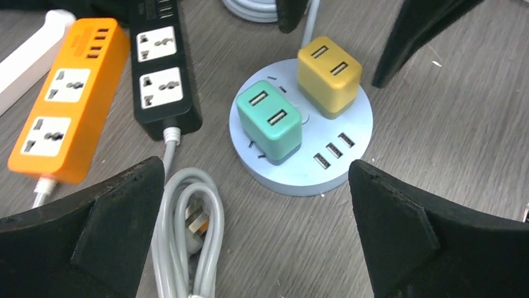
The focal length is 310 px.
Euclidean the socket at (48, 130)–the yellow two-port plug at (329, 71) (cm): 22.8
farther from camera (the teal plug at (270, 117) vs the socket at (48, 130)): socket
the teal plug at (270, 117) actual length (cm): 5.3
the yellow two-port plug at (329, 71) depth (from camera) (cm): 19.4
